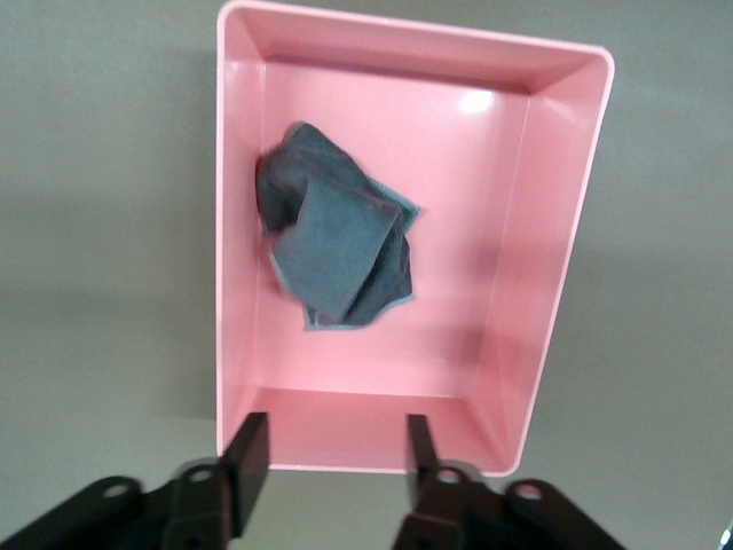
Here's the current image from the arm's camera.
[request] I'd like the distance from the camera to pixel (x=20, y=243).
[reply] 383 millimeters
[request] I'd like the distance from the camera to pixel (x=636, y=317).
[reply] 445 millimeters
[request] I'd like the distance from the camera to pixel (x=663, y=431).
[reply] 491 millimeters
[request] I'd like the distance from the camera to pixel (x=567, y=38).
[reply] 363 millimeters
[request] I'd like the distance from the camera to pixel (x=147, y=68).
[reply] 349 millimeters
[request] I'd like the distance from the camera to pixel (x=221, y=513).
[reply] 93 millimeters
